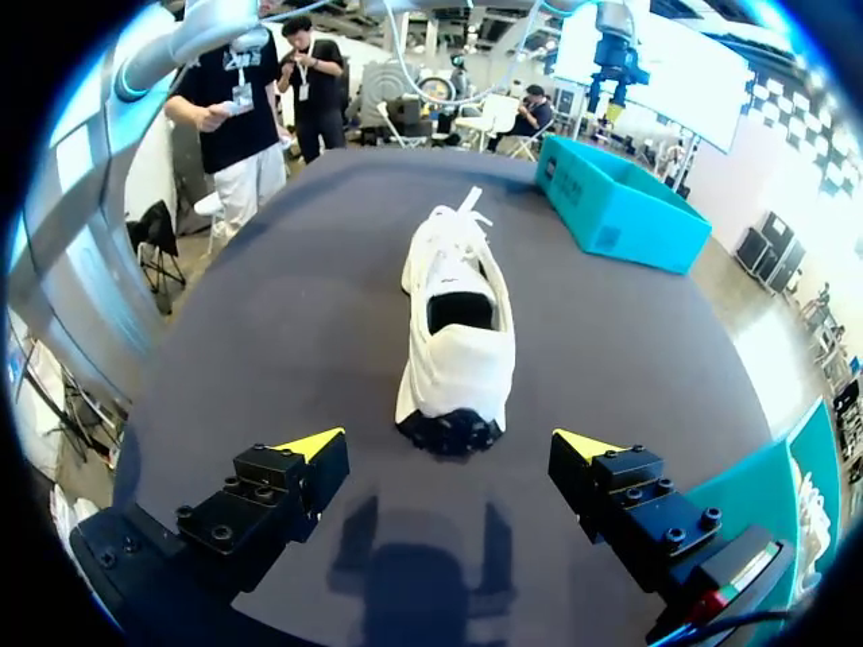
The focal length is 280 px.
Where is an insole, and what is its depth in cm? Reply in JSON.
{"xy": [468, 309], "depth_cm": 21.7}
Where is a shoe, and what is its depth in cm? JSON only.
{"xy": [456, 380], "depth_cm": 15.6}
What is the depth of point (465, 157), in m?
0.748
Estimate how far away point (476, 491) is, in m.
0.199
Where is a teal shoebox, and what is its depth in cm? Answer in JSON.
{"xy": [622, 214], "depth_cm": 37.9}
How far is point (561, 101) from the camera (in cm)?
399.8
